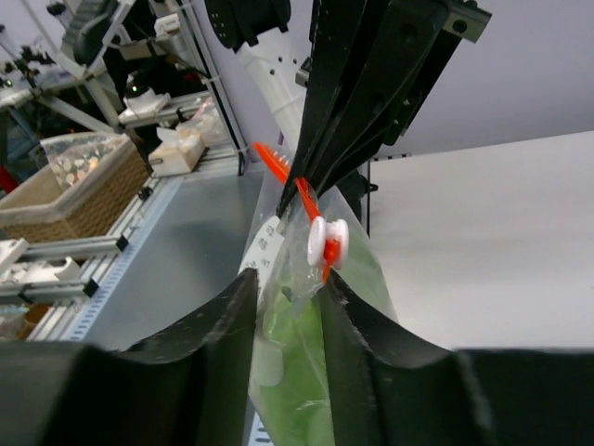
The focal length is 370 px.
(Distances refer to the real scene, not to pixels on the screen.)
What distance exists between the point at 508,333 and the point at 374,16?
0.405 metres

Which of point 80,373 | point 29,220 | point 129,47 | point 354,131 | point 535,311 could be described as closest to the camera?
point 80,373

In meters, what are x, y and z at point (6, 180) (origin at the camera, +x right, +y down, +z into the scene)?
(-2.026, -0.316, 2.502)

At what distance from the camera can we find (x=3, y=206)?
1043 millimetres

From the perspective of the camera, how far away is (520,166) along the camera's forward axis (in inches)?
24.82

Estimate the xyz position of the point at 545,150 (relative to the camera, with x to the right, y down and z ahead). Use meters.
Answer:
(0.444, -0.134, 0.643)

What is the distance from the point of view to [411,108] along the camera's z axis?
198 mm

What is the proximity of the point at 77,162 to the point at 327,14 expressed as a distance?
127.6cm

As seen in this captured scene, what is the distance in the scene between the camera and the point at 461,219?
577mm

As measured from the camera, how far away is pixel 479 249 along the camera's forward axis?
1.720 feet

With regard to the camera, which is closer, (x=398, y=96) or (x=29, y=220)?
(x=398, y=96)

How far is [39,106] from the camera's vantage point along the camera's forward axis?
2.927m

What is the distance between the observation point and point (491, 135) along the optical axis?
762 mm

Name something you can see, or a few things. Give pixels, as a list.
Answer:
- white slider (324,237)

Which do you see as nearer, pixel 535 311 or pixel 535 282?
pixel 535 311

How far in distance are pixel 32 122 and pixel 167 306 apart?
10.220 feet

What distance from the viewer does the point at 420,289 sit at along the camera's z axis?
501 mm

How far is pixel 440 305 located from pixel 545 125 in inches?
20.01
